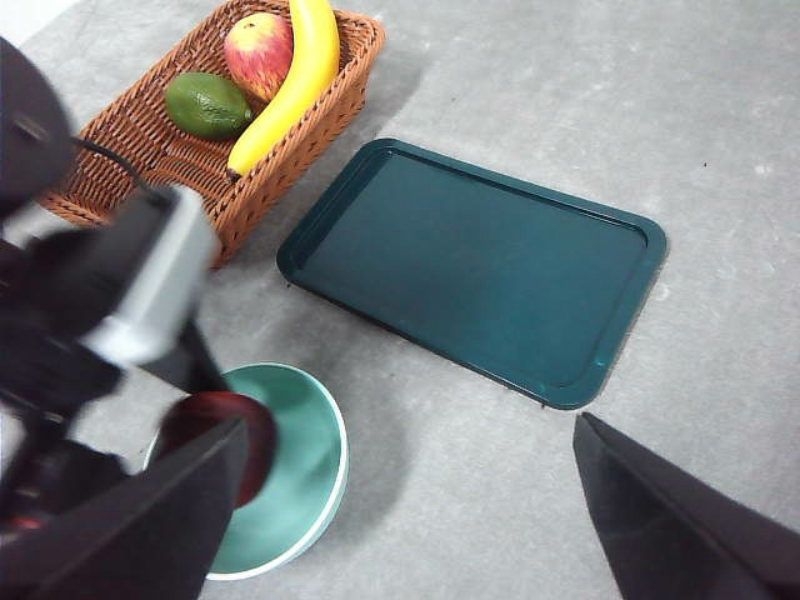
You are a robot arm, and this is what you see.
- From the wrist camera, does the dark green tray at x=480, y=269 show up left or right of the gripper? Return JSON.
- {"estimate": "right"}
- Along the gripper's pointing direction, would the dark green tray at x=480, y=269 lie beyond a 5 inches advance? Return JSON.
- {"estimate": true}
